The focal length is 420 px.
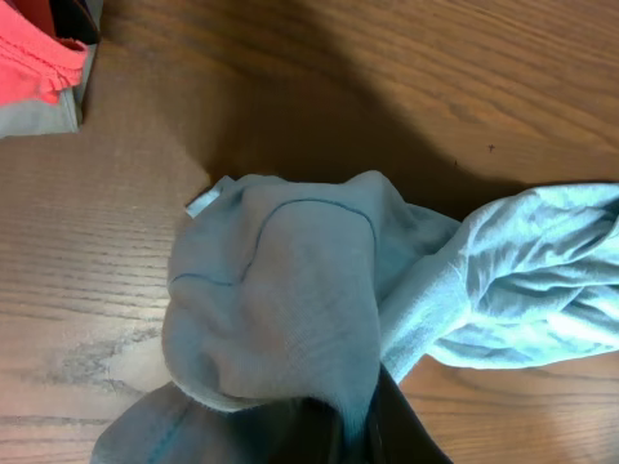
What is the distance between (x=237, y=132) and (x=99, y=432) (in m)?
0.241

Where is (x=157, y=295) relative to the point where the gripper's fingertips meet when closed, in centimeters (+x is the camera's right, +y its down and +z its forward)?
(-11.7, 1.2, 21.9)

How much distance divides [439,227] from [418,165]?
0.055 metres

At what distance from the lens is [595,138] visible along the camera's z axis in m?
0.378

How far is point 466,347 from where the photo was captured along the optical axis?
36.2cm

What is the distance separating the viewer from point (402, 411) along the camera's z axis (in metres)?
0.066

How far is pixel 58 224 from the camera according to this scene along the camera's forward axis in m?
0.293

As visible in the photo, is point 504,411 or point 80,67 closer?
point 80,67

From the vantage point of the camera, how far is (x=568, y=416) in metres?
0.429

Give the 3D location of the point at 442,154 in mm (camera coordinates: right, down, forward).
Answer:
(113, -66, 345)

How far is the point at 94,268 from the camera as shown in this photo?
30.2 cm

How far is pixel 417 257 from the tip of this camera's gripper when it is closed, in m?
0.231

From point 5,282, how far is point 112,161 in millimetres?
103

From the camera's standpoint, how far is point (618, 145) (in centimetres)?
38.6

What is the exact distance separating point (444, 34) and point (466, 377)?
30.9 centimetres

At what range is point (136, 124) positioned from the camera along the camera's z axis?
0.292 meters

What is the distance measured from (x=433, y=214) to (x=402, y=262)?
56 mm

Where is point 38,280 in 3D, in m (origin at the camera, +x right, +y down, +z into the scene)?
(-0.178, 0.032, 0.295)

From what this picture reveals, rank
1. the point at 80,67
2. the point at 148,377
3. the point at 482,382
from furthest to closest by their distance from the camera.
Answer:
the point at 482,382
the point at 148,377
the point at 80,67

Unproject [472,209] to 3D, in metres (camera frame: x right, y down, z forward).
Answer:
(0.145, -0.020, 0.359)

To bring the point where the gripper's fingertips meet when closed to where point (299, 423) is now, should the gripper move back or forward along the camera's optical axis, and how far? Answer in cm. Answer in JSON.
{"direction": "back", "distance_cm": 3.0}

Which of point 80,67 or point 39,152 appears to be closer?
point 80,67

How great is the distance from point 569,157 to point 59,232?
0.425 m

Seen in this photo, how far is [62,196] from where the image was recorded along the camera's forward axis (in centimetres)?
29.0

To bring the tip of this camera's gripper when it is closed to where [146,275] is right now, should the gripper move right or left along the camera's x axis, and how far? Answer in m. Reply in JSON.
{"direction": "left", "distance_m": 0.124}

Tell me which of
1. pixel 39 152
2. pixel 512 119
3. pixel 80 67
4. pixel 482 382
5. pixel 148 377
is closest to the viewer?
pixel 80 67
